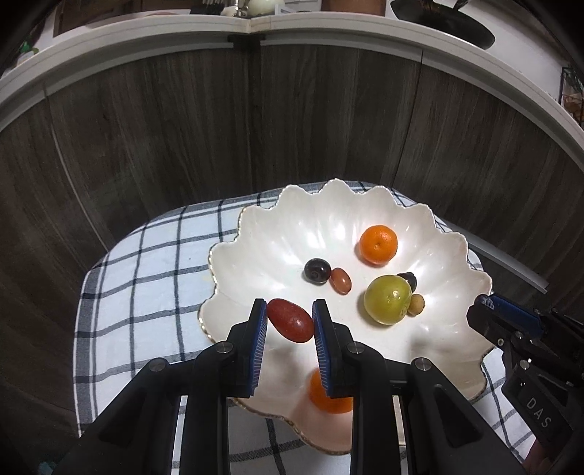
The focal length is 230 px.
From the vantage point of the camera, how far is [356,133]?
408 mm

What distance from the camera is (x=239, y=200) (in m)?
0.351

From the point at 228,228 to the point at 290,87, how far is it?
351mm

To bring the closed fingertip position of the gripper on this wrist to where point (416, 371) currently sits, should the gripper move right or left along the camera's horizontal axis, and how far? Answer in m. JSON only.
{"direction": "right", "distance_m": 0.045}

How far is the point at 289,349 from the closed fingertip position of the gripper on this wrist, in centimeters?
8.2

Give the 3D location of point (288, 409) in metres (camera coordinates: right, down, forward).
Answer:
(-0.001, 0.109, 0.124)

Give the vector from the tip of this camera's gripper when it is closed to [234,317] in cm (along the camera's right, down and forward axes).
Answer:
(-4.5, 2.2, 4.6)

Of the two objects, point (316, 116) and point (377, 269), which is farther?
point (316, 116)

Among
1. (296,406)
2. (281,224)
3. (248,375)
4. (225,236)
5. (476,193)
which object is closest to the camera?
(248,375)

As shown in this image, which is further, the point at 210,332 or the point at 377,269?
the point at 377,269

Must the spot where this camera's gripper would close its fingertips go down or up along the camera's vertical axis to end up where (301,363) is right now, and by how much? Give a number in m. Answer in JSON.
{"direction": "down", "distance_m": 0.067}

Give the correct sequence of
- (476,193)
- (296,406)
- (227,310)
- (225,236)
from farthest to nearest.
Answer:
(476,193) → (225,236) → (227,310) → (296,406)

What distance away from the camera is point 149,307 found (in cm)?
21.2

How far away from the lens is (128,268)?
0.245 metres

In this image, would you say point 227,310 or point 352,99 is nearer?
point 227,310

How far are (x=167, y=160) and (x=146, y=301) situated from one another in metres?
0.282

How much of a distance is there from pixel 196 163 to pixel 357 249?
1.240 feet

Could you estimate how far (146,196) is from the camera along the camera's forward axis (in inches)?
13.88

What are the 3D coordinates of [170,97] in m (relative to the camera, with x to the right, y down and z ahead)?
(-0.214, -0.273, 0.296)

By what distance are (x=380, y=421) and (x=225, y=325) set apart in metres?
0.140

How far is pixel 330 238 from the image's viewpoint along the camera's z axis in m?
0.276

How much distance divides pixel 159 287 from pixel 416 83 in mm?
517

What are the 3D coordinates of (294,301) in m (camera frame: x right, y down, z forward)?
(0.005, 0.054, 0.227)

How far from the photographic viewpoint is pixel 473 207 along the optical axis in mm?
357

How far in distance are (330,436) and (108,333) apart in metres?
0.245

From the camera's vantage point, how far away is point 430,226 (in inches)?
9.47

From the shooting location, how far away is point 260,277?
0.229m
